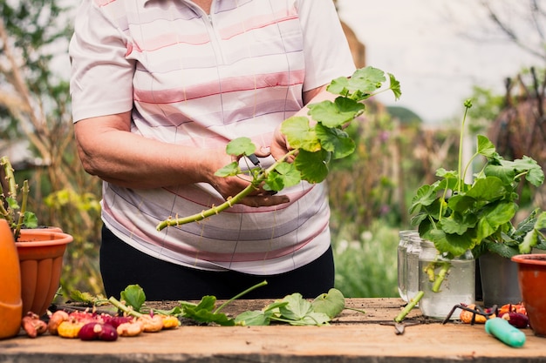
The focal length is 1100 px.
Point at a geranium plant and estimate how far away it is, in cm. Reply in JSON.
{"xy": [305, 140], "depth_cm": 165.2}
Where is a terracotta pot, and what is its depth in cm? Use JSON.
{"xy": [40, 266], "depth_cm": 162.0}
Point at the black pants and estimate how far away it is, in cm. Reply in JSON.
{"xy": [201, 281], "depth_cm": 203.4}
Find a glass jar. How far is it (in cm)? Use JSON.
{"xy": [445, 281], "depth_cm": 175.4}
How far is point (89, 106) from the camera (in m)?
2.013
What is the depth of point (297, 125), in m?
1.660
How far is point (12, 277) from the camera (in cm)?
154.9
